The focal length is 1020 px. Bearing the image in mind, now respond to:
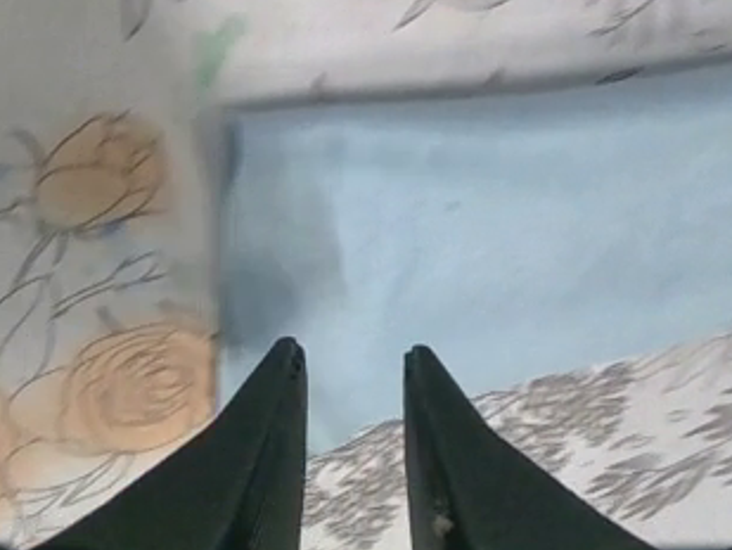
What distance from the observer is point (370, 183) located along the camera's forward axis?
15.9 centimetres

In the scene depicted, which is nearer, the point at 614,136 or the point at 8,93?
the point at 8,93

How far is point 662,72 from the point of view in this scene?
6.84 inches

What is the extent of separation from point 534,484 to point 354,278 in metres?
0.078

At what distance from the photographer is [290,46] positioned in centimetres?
14.2

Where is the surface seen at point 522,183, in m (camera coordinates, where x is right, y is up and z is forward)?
(0.026, 0.015, 0.172)

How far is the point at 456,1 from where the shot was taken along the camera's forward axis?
149mm

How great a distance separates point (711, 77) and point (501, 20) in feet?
0.155

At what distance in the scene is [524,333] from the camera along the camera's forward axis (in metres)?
0.193

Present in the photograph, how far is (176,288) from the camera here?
156 mm

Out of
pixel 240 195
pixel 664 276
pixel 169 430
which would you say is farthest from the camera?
pixel 664 276

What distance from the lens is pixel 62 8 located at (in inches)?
4.96

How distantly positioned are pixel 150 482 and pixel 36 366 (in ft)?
0.220

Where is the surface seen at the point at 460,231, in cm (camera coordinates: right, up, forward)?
(1.6, 0.7, 17.2)

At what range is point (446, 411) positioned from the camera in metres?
0.115

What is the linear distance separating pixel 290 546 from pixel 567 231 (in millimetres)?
82

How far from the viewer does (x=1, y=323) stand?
147 mm

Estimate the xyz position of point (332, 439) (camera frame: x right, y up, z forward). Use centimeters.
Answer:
(-0.6, -3.0, 18.9)

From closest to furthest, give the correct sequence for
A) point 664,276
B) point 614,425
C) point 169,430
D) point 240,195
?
point 240,195
point 169,430
point 664,276
point 614,425

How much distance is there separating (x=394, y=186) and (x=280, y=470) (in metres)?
0.062

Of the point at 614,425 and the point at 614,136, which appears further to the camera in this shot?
the point at 614,425

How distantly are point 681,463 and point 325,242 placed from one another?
12.6 centimetres
